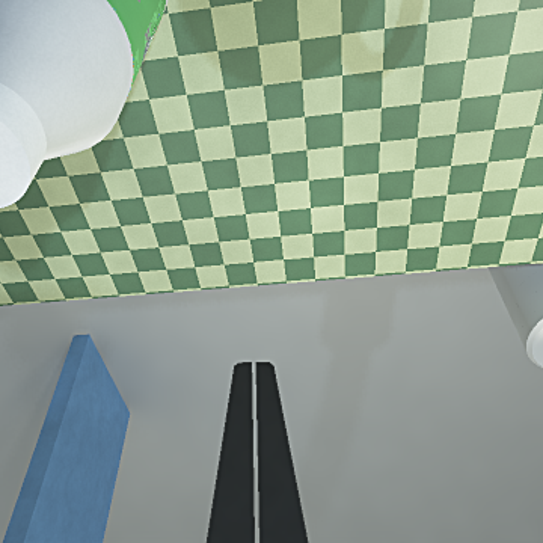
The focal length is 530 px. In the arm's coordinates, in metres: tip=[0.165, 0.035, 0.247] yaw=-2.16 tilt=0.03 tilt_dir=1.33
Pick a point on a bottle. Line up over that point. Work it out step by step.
Bottle: pixel (21, 91)
Spot straight below the gripper: (259, 54)
Error right in the picture ≈ -0.059 m
Error up in the picture ≈ 0.046 m (measured parallel to the ground, though from here the point appears below the landing spot)
Picture right, in the arm's axes = (cos(yaw), sin(yaw)) = (cos(-2.16), sin(-2.16)) = (-0.556, -0.831)
Picture up, in the arm's axes = (-sin(yaw), cos(yaw)) = (0.831, -0.556)
Move = error right · picture right + error up · picture up = -0.059 · (-0.556, -0.831) + 0.046 · (0.831, -0.556) = (0.071, 0.023) m
New position = tip + move = (0.165, 0.035) + (0.071, 0.023) = (0.236, 0.058) m
Distance to move = √(0.071² + 0.023²) = 0.075 m
Lined up already (within 0.02 m)? 0.075 ≥ 0.02, so no
